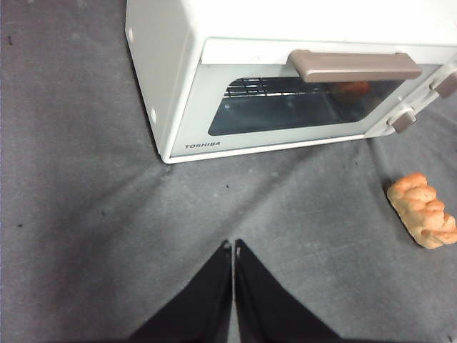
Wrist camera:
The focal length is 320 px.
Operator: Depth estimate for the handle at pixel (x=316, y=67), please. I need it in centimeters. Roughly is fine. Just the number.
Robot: 25
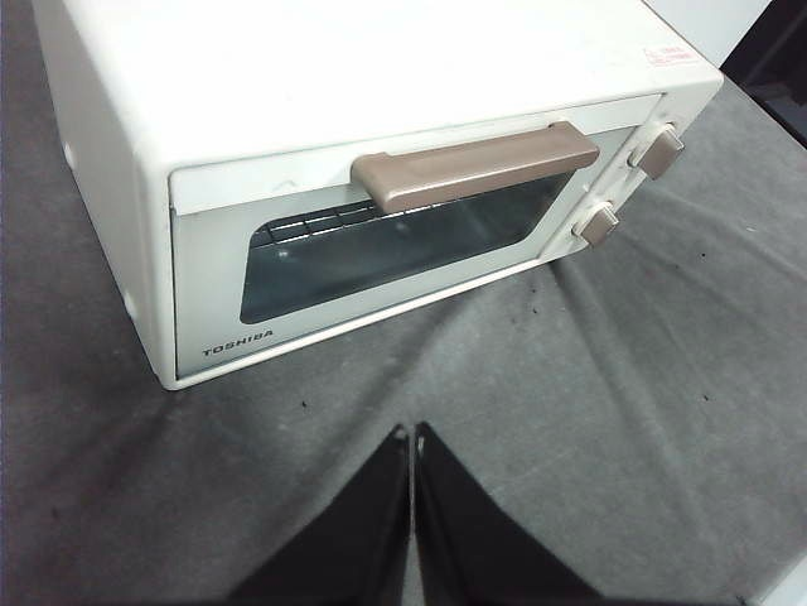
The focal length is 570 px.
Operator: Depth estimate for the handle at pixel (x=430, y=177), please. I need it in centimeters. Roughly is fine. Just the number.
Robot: 25
